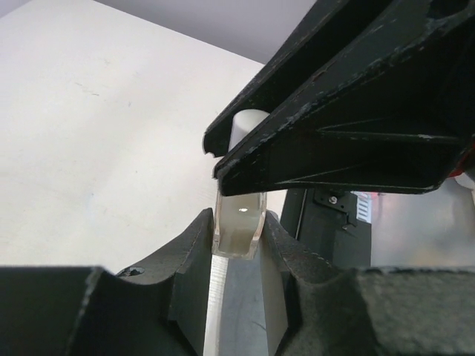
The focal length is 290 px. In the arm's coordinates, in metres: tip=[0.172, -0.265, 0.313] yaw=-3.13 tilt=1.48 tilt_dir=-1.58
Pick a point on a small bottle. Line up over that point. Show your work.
Small bottle: pixel (240, 214)
Where the gripper would land: (235, 216)
Offset right in the image ≈ -0.004 m
Offset up in the image ≈ -0.014 m
Image right, in the arm's axes = (cos(yaw), sin(yaw)) = (cos(-3.13), sin(-3.13)) = (-1.000, -0.012)
Image up, in the arm's axes = (-sin(yaw), cos(yaw)) = (0.012, -1.000)
Move = offset right · image right + offset up · image up = -0.004 · (-1.000, -0.012) + (-0.014) · (0.012, -1.000) = (0.004, 0.014) m
Goal = tip + move = (0.172, -0.265) + (0.004, 0.014) = (0.176, -0.251) m
Distance to move = √(0.004² + 0.014²) = 0.015 m
Lined up before moving (within 0.02 m)? 0.015 < 0.02, so yes
